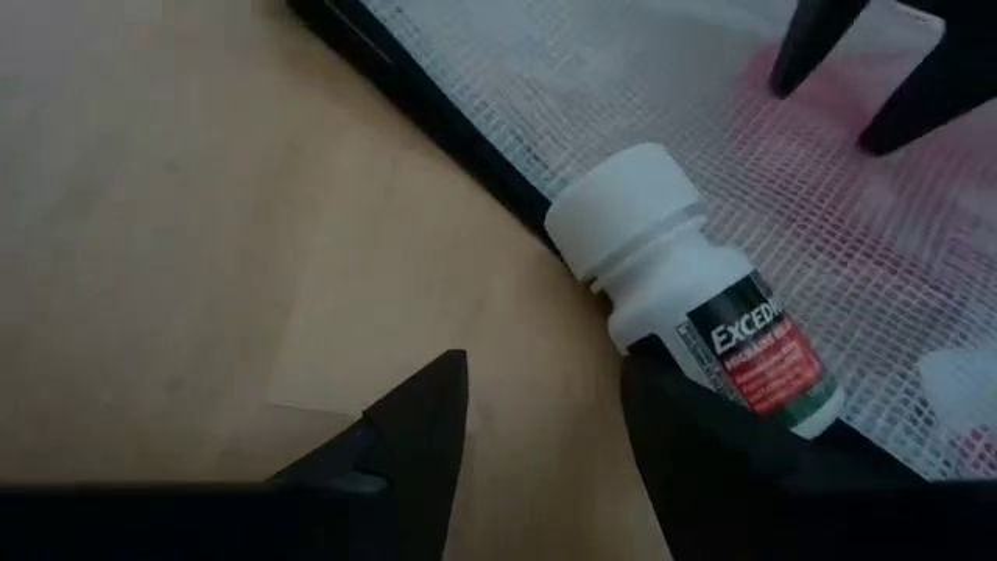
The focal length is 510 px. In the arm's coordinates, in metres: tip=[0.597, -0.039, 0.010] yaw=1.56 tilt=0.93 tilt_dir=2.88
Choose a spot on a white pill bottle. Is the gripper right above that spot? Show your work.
White pill bottle: pixel (695, 318)
Where the gripper would land: (549, 373)
Gap right in the picture ~ 0.021 m
Gap up in the picture ~ 0.004 m
Picture right, in the arm's axes = (cos(yaw), sin(yaw)) = (cos(1.56), sin(1.56)) = (0.011, 1.000)
Picture up, in the arm's axes = (-sin(yaw), cos(yaw)) = (-1.000, 0.011)
Move = gap right * picture right + gap up * picture up = 0.021 * (0.011, 1.000) + 0.004 * (-1.000, 0.011) = (-0.004, 0.021) m
Goal = tip + move = (0.597, -0.039) + (-0.004, 0.021) = (0.593, -0.018) m
Distance to move = sqrt((-0.004)**2 + 0.021**2) = 0.021 m
Lined up (within 0.02 m)? 0.021 >= 0.02, so no
